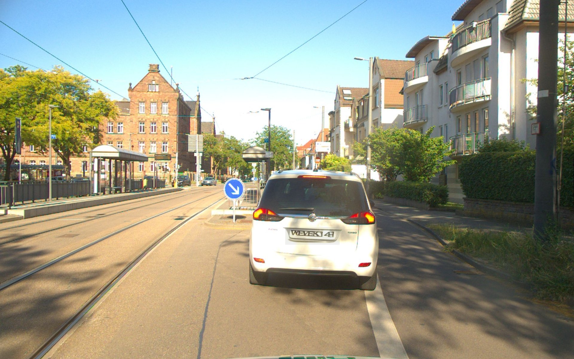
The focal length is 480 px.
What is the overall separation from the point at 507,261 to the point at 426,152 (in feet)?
66.7

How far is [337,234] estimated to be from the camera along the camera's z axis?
6203mm

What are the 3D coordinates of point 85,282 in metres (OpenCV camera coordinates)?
(-3.00, 1.48, 7.03)

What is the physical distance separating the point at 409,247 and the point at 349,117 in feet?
176

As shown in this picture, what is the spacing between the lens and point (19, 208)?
59.4 ft

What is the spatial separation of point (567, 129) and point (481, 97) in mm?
9190

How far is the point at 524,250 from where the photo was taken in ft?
25.9

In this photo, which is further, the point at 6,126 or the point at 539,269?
the point at 6,126

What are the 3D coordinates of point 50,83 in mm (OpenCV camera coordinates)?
(-26347, -9674, 52738)

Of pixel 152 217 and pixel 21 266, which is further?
pixel 152 217

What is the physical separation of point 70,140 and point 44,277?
49.1 meters

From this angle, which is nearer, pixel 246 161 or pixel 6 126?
pixel 246 161

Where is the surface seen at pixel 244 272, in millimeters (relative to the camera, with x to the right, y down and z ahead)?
(-767, 1472, 7810)

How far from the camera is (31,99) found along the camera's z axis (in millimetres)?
55285

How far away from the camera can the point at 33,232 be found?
13.4 m

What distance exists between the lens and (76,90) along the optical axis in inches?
2204

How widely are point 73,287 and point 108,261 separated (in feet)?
7.19

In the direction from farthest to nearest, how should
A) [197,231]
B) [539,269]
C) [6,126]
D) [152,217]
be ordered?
[6,126], [152,217], [197,231], [539,269]

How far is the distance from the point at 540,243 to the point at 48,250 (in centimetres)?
928

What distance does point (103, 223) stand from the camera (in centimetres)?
1595

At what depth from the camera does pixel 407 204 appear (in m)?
26.5

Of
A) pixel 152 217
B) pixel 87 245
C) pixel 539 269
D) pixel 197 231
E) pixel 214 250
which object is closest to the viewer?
pixel 539 269

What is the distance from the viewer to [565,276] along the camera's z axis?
6477 millimetres
